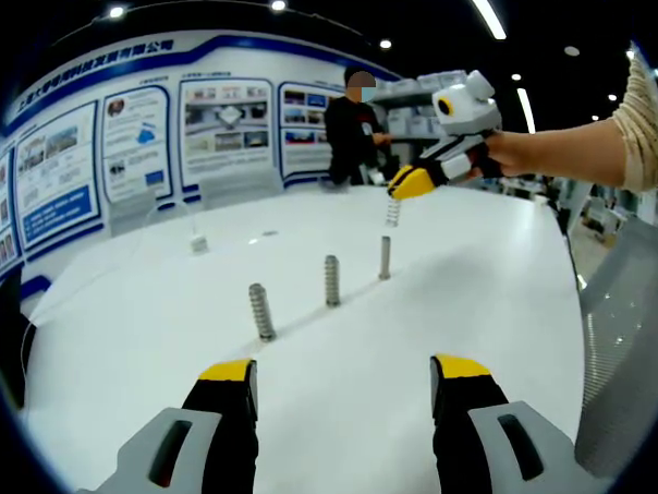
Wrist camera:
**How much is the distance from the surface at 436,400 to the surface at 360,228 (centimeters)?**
about 47.7 cm

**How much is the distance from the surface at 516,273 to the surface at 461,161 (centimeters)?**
about 22.2 cm

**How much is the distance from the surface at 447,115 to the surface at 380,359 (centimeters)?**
about 28.5 cm

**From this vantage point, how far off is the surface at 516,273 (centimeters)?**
about 28.3 cm

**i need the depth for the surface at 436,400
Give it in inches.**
about 2.8 in

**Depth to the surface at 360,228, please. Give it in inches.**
about 21.1 in

